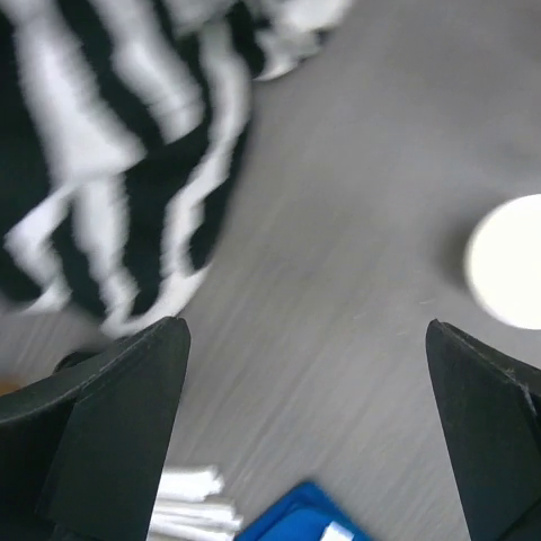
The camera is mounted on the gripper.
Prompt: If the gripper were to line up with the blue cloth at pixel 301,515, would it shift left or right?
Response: left

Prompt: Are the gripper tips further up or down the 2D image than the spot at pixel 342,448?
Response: up

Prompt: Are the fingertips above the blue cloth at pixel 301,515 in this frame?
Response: yes

